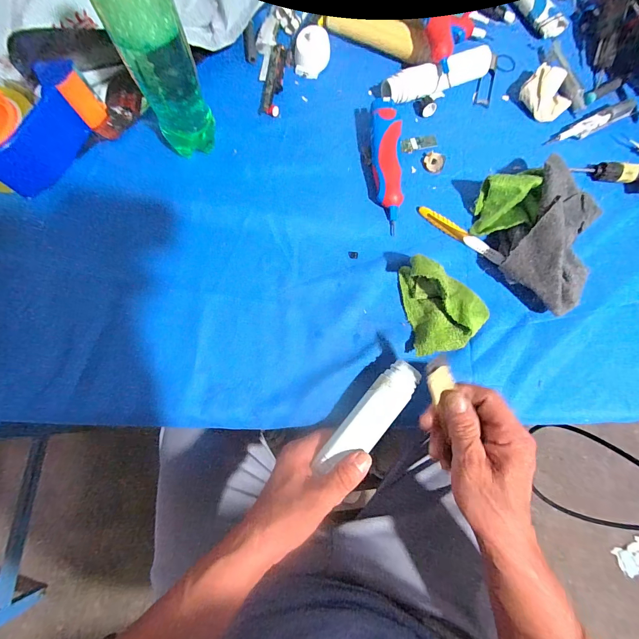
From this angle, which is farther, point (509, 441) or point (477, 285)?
point (477, 285)

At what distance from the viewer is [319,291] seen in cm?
35.8

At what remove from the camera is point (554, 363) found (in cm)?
34.1

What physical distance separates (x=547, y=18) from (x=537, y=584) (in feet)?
2.139

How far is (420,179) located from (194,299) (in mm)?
301

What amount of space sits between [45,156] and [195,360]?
0.975ft

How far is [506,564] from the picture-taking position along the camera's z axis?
24.5 centimetres

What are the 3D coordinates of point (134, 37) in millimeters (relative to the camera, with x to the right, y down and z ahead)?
(-152, -232, 267)

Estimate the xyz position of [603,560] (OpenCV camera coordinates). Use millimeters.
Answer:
(739, 627, 841)

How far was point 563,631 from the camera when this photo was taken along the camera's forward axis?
0.769ft

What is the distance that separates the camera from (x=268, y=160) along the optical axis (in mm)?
399

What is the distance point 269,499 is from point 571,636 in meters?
0.242

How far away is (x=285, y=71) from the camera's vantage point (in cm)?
42.4

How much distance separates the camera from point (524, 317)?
0.349m

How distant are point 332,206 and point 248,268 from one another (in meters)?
0.125

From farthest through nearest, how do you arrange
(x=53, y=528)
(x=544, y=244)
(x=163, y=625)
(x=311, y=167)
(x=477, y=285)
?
(x=53, y=528), (x=311, y=167), (x=477, y=285), (x=544, y=244), (x=163, y=625)

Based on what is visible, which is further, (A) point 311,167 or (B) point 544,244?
(A) point 311,167

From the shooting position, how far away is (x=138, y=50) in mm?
273

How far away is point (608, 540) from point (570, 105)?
1.051m

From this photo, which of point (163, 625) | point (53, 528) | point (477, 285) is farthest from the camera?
point (53, 528)

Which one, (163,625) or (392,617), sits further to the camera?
(392,617)

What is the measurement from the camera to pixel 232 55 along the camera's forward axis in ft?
1.401

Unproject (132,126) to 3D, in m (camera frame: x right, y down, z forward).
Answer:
(-0.233, -0.241, 0.405)
